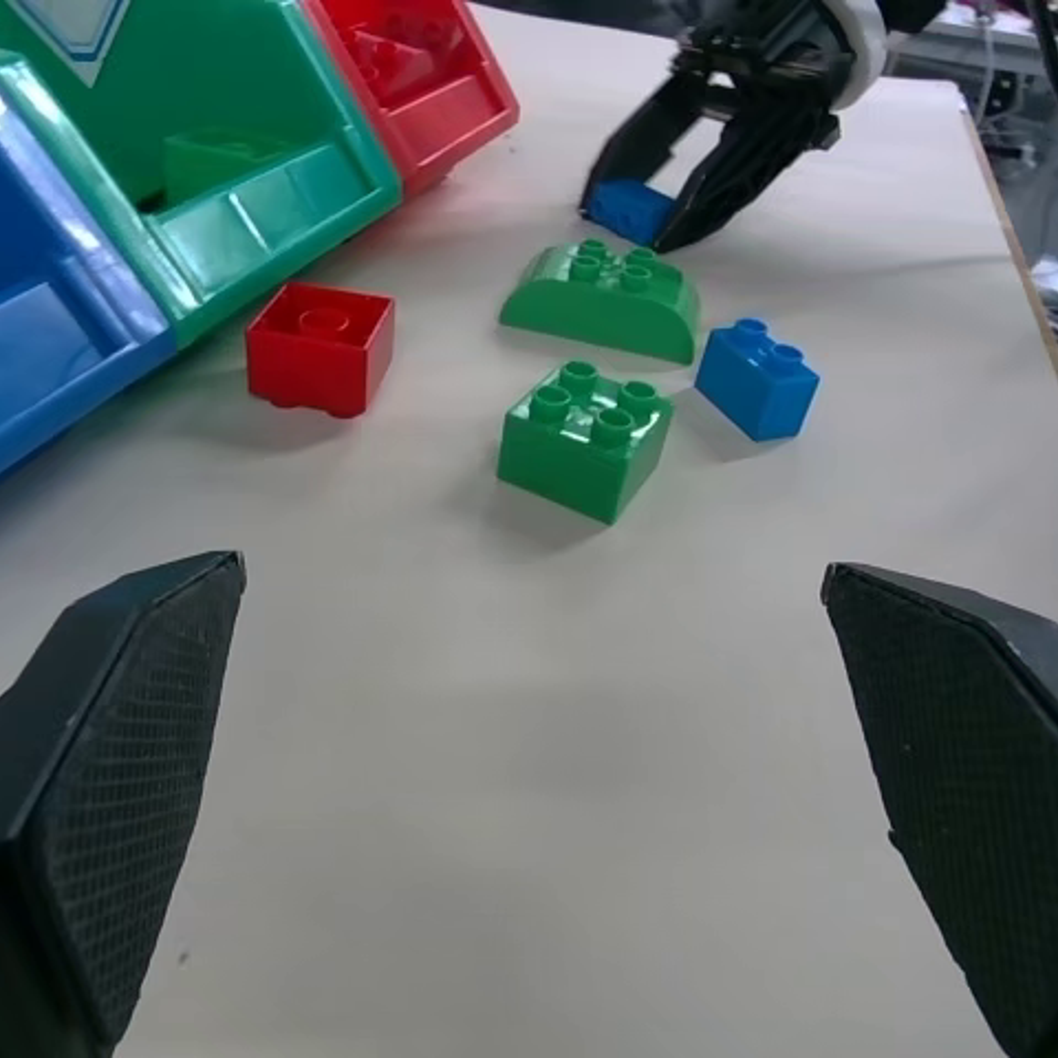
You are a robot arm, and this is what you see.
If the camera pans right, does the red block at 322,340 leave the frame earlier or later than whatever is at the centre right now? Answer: earlier
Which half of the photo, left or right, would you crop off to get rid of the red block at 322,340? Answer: left
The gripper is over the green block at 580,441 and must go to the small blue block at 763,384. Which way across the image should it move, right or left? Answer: right
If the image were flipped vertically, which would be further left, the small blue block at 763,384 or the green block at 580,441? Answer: the green block
